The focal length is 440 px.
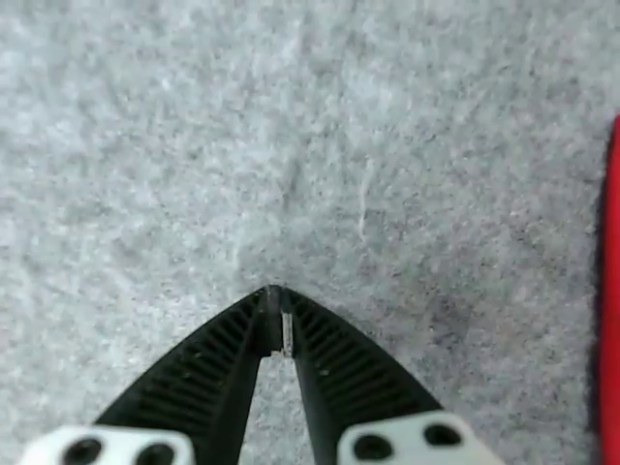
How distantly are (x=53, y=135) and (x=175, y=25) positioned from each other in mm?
39

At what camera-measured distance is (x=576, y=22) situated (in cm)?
10.5

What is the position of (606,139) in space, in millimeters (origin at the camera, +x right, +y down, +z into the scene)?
(79, -23, 113)

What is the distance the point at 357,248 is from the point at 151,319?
2.30 inches

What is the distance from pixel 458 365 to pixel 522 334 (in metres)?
0.02

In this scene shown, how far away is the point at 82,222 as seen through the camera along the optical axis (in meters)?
0.11

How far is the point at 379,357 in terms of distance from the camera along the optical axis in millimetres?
96

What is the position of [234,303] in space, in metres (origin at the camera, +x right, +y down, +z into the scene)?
(-0.017, 0.020, 0.114)

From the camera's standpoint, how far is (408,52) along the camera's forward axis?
106mm

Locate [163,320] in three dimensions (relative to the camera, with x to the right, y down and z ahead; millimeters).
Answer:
(-36, 25, 119)

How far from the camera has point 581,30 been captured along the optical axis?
10.6 cm

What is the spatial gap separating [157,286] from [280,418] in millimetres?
53

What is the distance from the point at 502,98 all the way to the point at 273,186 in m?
0.06

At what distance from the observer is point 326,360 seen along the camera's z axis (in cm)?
9.5

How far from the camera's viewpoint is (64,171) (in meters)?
0.11

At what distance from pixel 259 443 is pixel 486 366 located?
2.74 inches

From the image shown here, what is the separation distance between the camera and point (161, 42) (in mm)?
102

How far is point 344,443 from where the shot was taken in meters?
0.07
